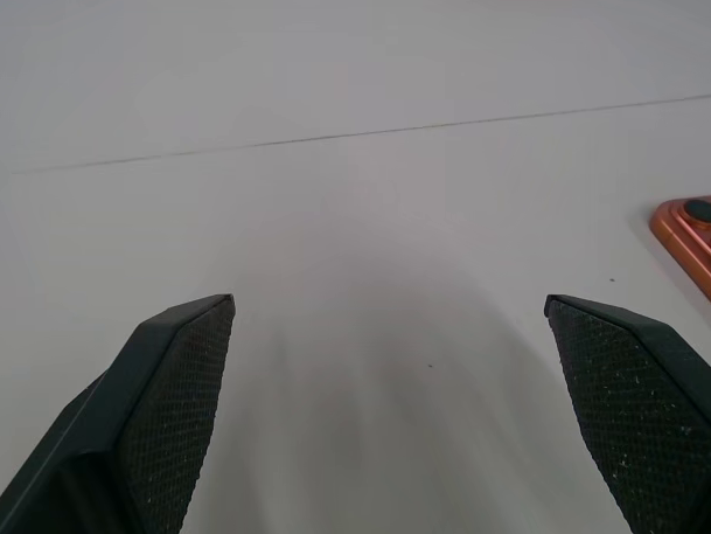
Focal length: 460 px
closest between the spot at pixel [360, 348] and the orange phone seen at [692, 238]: The spot at pixel [360, 348].
